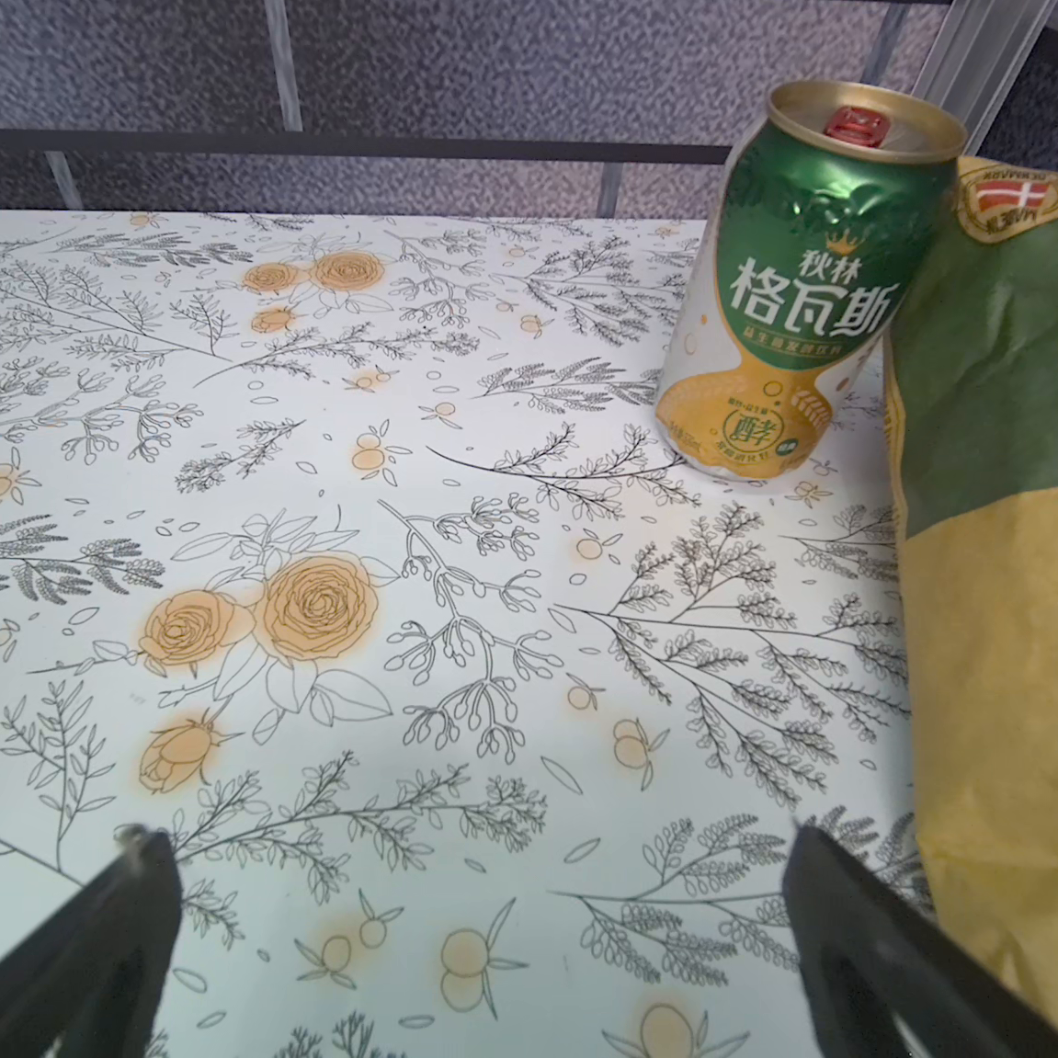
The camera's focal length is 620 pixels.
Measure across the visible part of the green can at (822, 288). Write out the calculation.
Physical span ≈ 6.2 cm
Edge pixels: (705, 235), (889, 319)
Apparent span = √((889 - 705)² + (319 - 235)²) = 202 px
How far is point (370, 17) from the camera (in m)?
0.355
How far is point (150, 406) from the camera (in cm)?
26.4
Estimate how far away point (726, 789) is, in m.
0.173
